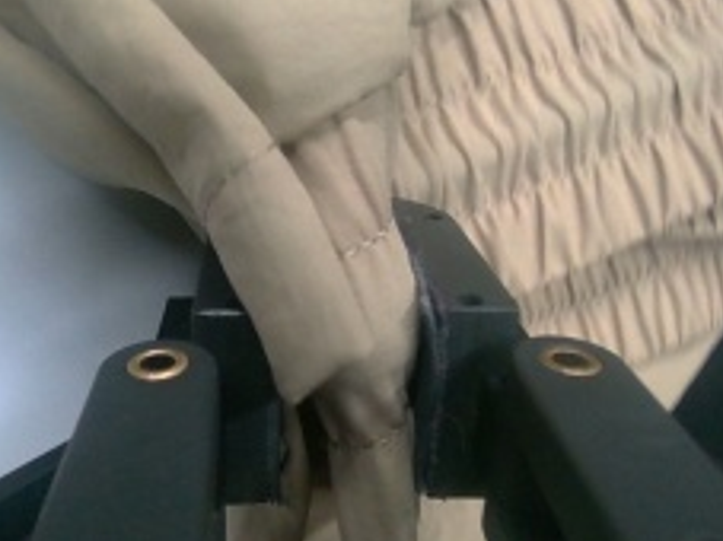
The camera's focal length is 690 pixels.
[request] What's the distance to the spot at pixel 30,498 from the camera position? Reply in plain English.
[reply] The z-distance from the camera to the spot at pixel 30,498 is 6.7 cm.
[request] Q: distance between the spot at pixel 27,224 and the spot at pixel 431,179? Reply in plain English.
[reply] Measured in 3D, the distance from the spot at pixel 27,224 to the spot at pixel 431,179 is 7.8 cm.
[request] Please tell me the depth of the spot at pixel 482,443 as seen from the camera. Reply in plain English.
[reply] Measured from the camera, the spot at pixel 482,443 is 8.8 cm away.
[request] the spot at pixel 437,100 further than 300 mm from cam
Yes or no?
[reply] No
